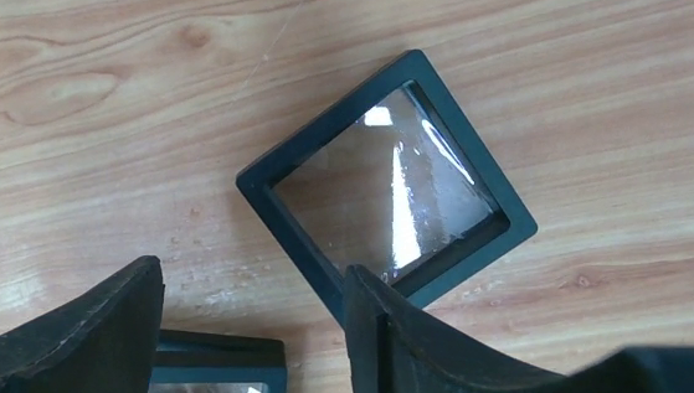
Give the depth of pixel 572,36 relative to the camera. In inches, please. I'd say 7.2 inches.
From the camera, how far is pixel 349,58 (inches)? I'd estimate 7.1 inches.
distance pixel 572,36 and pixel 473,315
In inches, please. Looks like 3.9 inches.
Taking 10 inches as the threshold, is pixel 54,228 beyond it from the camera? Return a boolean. false
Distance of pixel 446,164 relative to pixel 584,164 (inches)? Roughly 1.8 inches.
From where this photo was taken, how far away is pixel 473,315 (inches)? About 7.8 inches from the camera.
